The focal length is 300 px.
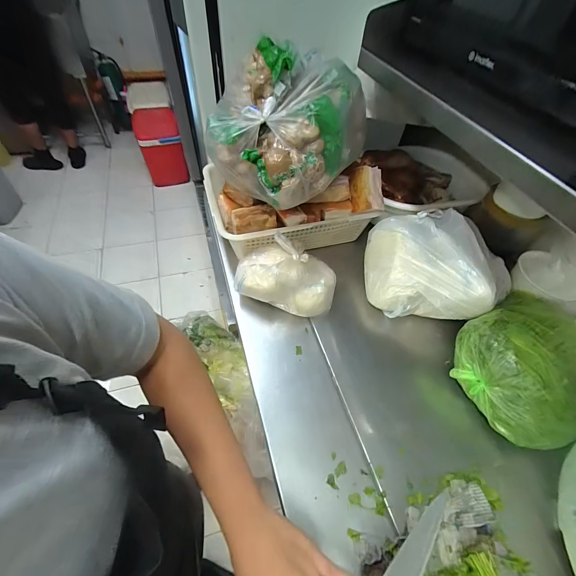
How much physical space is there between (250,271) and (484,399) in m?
0.467

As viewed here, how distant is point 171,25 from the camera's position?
977 mm

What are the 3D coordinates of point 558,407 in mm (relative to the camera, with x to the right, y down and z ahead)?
(417, 185, 459)

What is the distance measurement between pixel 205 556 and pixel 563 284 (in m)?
1.281

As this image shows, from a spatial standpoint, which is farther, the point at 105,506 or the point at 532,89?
the point at 532,89

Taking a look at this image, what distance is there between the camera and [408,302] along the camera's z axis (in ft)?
2.014

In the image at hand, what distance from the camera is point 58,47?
1.807 meters

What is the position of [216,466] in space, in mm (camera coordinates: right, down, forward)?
(-77, 193, 323)

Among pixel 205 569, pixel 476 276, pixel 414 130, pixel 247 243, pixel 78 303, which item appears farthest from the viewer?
pixel 205 569

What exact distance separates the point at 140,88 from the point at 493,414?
2.583 meters

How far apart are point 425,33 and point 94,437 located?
0.764m

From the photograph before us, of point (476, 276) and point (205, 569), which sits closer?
point (476, 276)

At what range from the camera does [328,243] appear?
73.7 cm

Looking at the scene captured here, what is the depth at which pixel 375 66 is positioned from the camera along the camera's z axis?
0.578m

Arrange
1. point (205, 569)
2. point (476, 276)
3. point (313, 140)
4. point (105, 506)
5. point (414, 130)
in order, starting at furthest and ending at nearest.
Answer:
point (205, 569), point (414, 130), point (476, 276), point (313, 140), point (105, 506)

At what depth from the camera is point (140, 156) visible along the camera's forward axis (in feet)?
7.037

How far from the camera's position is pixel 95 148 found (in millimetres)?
2189

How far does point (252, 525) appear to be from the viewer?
0.989ft

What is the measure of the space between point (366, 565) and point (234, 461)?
24.1 cm

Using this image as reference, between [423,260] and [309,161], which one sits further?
[423,260]

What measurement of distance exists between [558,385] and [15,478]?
0.639 meters

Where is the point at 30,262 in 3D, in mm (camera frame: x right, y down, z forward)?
(-186, -18, 216)

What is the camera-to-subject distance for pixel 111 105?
2.237 m
